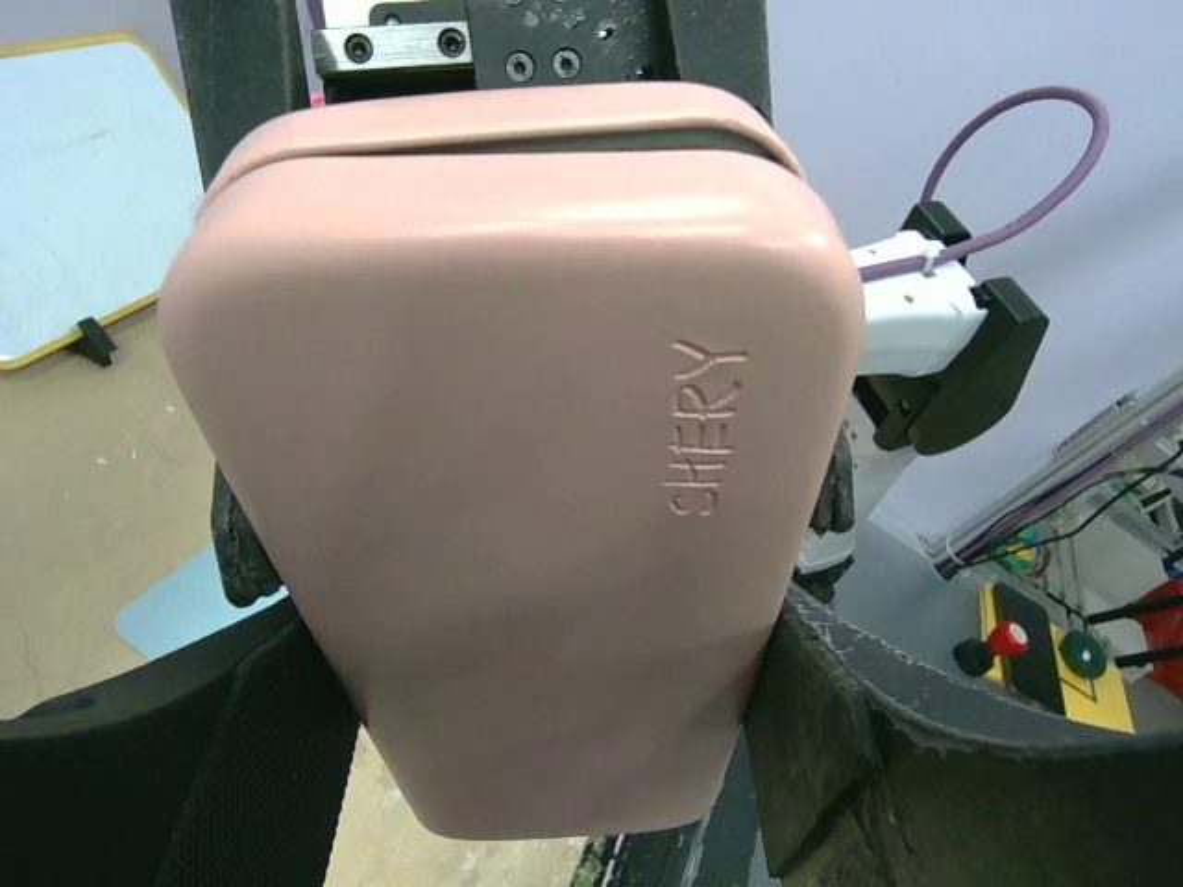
1. I want to know how far the pink case is from the camera. Measure in cm. Answer in a sentence.
I'd estimate 7.2 cm.
2. I want to know how far the light blue cloth @ <187, 608> is from the camera. Measure in cm. Tell me briefly.
Roughly 51.1 cm from the viewpoint.
3. Any idea how wide the pink case is, in cm? Tell me briefly.
6.8 cm, roughly.
4. How much distance lies between the pink case @ <514, 379> and the light blue cloth @ <187, 608>, point to point, in cm? Tell me briefly.
Approximately 53.9 cm.
